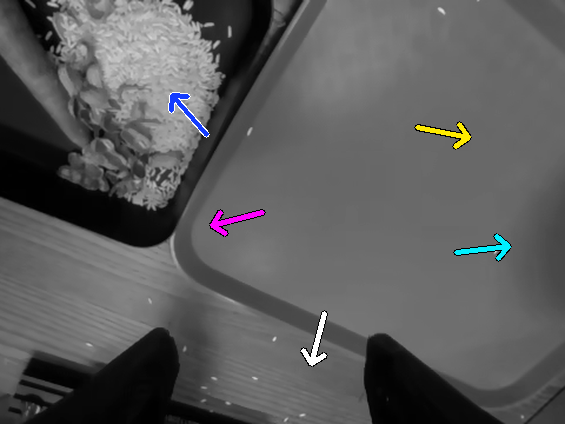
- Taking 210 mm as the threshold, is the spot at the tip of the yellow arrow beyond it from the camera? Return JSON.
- {"value": true}
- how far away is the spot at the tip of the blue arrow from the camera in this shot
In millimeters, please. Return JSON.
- {"value_mm": 244}
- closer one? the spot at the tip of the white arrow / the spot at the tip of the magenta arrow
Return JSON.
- {"value": "spot at the tip of the magenta arrow"}
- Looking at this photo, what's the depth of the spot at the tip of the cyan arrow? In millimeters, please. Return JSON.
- {"value_mm": 332}
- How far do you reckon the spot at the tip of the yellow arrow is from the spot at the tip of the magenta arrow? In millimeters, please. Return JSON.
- {"value_mm": 203}
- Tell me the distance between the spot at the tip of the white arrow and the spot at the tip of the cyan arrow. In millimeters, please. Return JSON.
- {"value_mm": 210}
